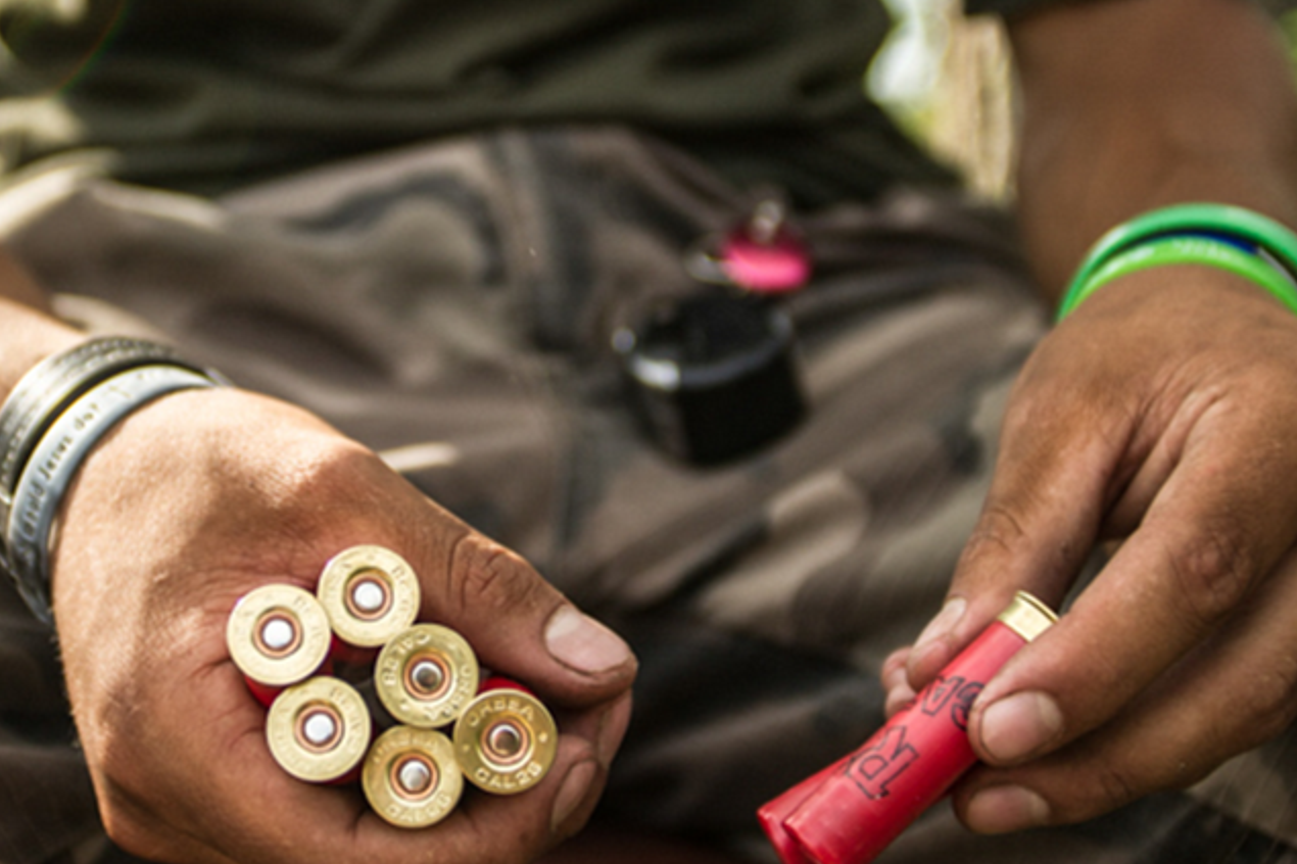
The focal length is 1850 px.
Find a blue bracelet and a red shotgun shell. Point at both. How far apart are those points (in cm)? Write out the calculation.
Blue bracelet: pixel (70, 458), depth ≈ 37.7 cm
Red shotgun shell: pixel (897, 760), depth ≈ 34.1 cm
Gap in the image plane ≈ 16.9 cm
Depth gap = 37.7 − 34.1 = 3.6 cm
Straight-line distance = √(gap in the image plane² + depth gap²) = √(16.9² + 3.6²) = 17.3 cm
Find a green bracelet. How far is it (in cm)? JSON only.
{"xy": [1240, 240], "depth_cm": 43.3}
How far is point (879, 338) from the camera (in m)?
0.518
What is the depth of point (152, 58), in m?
0.538
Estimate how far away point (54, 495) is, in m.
0.378
